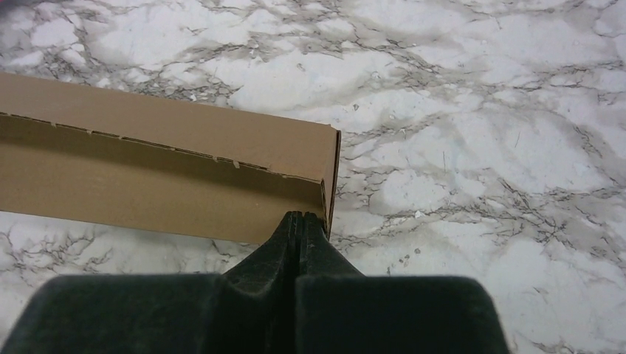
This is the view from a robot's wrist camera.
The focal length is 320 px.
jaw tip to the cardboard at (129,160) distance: 0.097 m
